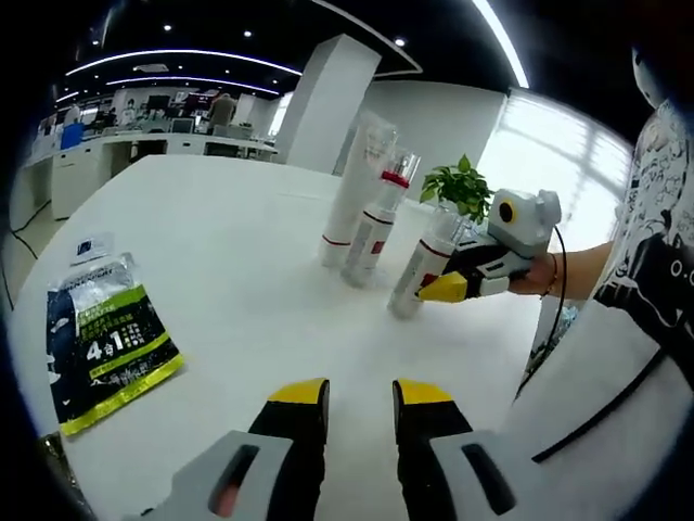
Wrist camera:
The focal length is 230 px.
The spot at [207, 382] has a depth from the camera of 10.5 cm.
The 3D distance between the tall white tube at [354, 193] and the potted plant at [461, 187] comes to 94.7 cm.
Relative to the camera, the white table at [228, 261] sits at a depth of 21.4 cm.
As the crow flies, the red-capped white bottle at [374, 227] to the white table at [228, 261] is 15.8 cm.
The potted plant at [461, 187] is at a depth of 96.5 cm.
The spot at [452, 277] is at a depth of 21.1 cm.
